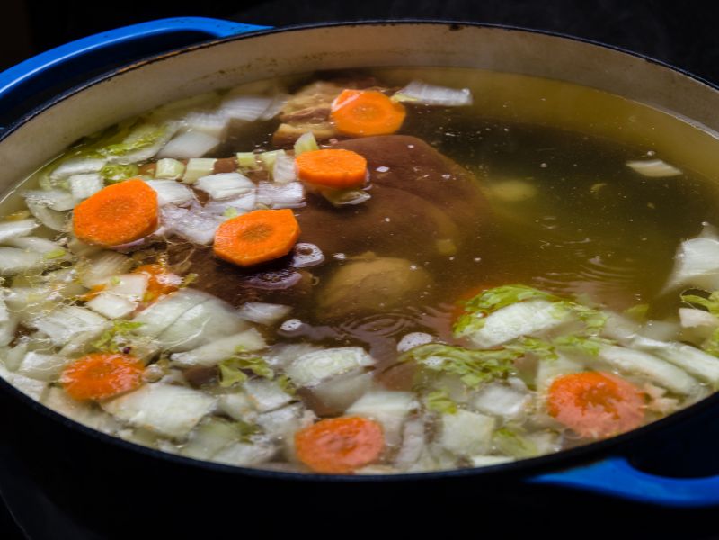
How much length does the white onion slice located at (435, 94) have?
Roughly 3.6 centimetres

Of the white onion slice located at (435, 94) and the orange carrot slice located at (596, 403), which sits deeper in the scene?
The white onion slice

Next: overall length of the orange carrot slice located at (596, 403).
Roughly 3.1 centimetres

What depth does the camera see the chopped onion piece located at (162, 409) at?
Roughly 40.1 centimetres

